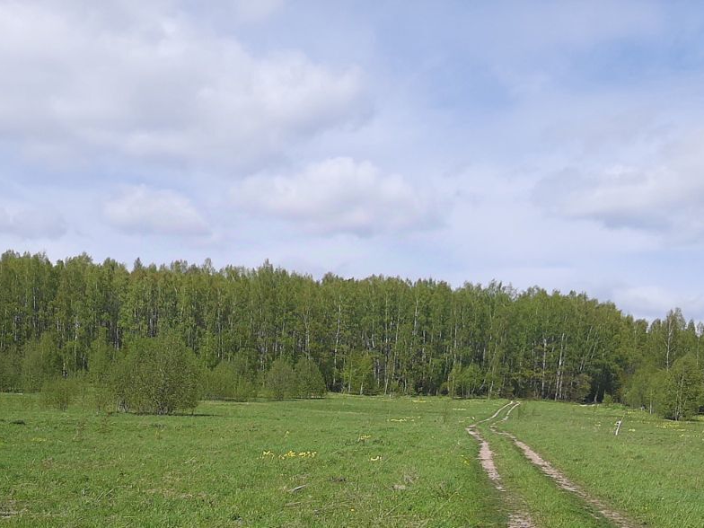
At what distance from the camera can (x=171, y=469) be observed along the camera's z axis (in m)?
25.5

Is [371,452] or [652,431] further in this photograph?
[652,431]

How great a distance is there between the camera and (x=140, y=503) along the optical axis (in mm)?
18648

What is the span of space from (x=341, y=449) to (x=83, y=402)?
3943cm

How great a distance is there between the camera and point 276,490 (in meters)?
21.0

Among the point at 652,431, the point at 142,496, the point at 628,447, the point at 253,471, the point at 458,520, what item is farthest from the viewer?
the point at 652,431

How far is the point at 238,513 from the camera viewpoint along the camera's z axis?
17716 millimetres

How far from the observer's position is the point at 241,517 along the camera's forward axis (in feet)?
56.5

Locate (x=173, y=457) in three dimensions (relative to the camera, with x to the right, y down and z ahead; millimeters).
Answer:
(-7843, 8503, 29108)

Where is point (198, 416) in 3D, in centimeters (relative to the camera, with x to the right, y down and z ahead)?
(-1331, 1320, 5763)

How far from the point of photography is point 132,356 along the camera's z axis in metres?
61.7

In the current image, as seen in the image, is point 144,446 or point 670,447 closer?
point 144,446

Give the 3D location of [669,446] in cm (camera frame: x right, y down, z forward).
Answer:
(1972, 1143, 4399)

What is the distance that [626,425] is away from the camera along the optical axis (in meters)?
73.3

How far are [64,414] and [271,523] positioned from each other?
42602 millimetres

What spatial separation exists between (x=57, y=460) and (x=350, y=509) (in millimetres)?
15131

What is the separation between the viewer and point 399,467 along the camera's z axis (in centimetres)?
2589

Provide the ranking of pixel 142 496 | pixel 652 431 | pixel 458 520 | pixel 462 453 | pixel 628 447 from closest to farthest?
pixel 458 520 → pixel 142 496 → pixel 462 453 → pixel 628 447 → pixel 652 431

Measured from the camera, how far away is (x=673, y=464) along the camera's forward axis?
31810mm

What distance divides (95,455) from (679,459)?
1102 inches

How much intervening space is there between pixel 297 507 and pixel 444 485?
16.6ft

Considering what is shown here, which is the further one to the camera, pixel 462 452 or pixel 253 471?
pixel 462 452

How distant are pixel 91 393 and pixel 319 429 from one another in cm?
2961
